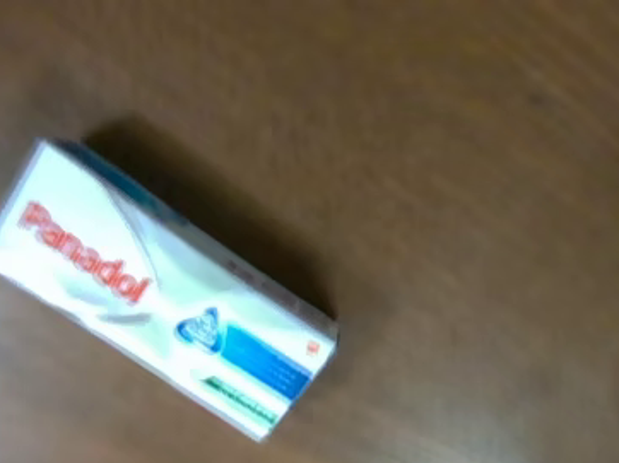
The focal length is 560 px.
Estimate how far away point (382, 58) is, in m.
0.194
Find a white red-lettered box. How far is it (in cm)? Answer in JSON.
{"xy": [91, 245], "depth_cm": 18.8}
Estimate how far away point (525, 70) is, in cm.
19.5
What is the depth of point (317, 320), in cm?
21.1
